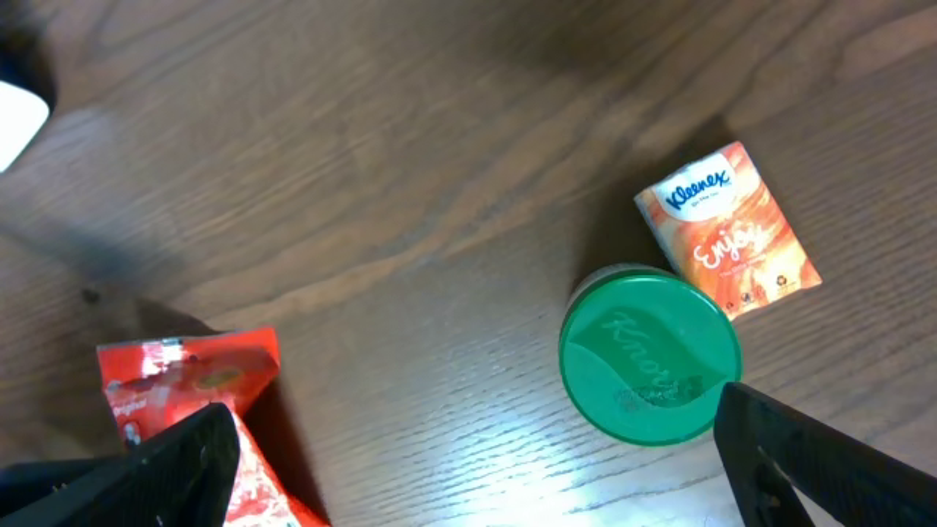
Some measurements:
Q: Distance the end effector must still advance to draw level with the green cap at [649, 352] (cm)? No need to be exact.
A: Roughly 7 cm.
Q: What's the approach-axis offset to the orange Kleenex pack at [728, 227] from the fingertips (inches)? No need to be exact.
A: Roughly 5 in.
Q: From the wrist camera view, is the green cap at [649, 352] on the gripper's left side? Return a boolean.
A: False
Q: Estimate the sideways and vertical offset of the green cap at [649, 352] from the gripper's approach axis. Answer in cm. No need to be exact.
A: Right: 7 cm, down: 3 cm.
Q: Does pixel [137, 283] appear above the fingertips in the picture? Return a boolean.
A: True.
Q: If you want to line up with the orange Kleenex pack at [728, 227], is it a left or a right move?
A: Right.
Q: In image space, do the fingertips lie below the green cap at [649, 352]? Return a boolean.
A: True.
